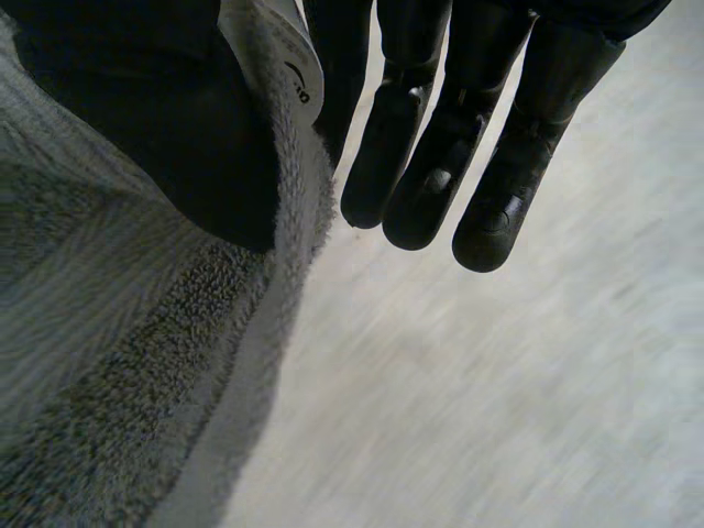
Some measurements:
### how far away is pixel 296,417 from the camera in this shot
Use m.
Approximately 0.495m.

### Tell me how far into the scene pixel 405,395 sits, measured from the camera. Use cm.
Approximately 51.3cm.

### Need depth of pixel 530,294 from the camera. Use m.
Approximately 0.569m.

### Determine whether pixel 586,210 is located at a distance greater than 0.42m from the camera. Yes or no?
Yes.

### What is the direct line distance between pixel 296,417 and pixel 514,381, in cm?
Approximately 26.6cm.

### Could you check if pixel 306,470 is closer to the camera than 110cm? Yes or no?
Yes.

